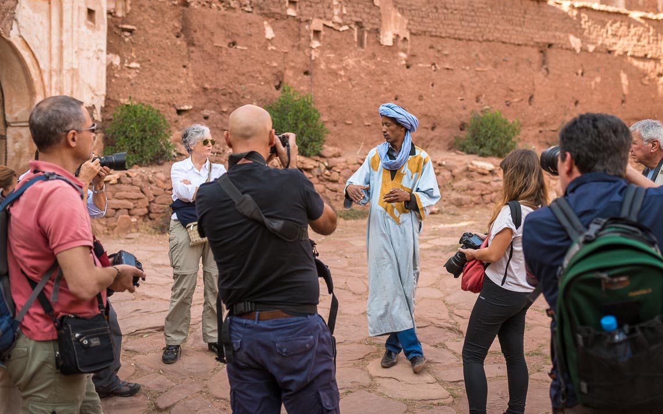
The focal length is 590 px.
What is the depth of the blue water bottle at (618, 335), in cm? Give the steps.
Endpoints: (607, 315), (626, 360)
Actual span ≈ 15.0 cm
Span in pixels = √((626 - 607)² + (360 - 315)²) = 49 px
Distance = focal length × actual span / span in pixels = 590 × 15.0 / 49 = 180.6 cm
